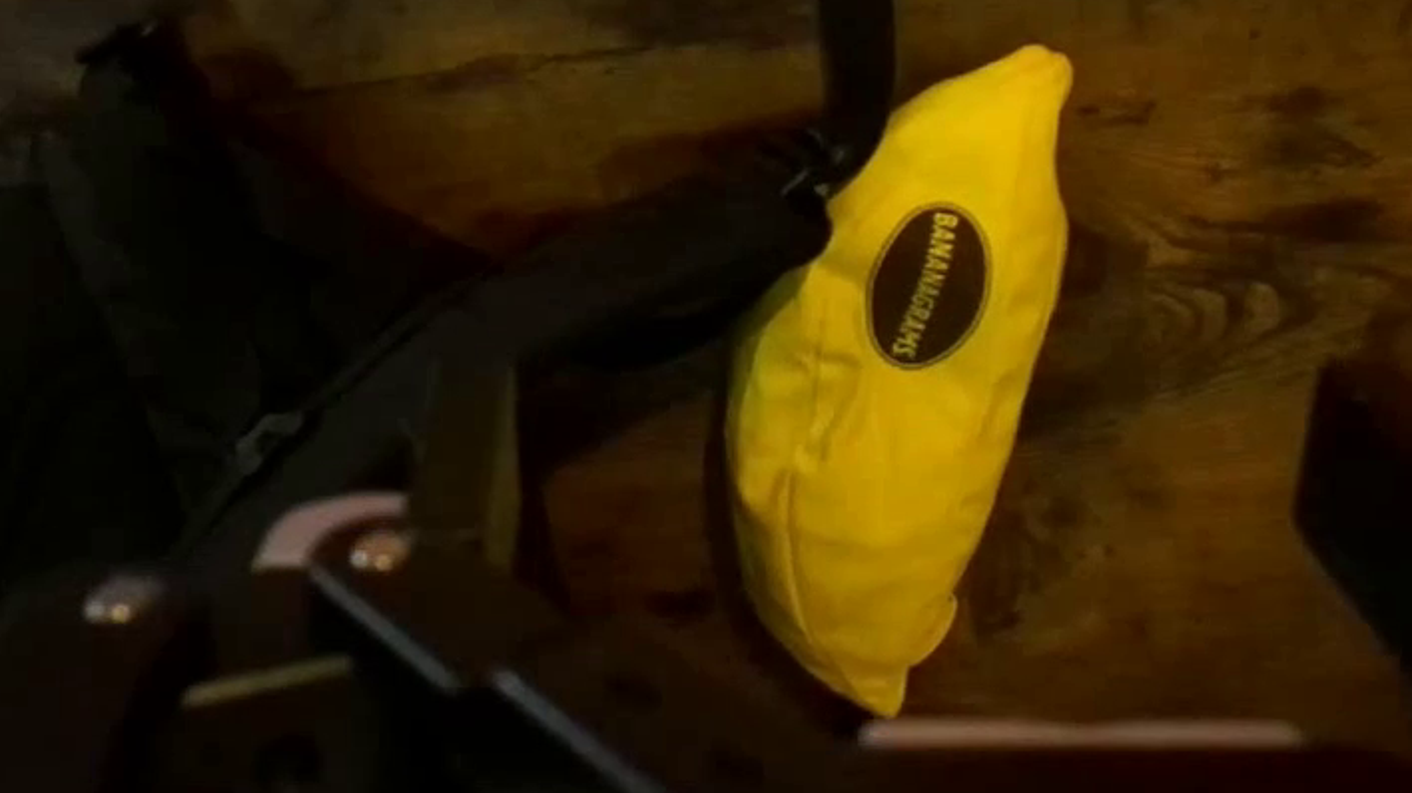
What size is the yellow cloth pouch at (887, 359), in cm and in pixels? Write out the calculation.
True size ~ 18.2 cm
Edges: (791, 650), (986, 66)
Size in pixels = sqrt((986 - 791)**2 + (650 - 66)**2) = 616 px
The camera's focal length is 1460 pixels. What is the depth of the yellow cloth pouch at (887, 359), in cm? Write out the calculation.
Distance from the camera = focal length * true size / size in pixels = 1460 * 18.2 / 616 = 43.1 cm
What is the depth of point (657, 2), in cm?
42.7
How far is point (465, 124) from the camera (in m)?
0.440
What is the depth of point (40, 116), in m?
0.434
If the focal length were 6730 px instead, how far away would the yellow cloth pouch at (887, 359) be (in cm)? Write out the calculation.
Distance from the camera = focal length * true size / size in pixels = 6730 * 18.2 / 616 = 198.8 cm
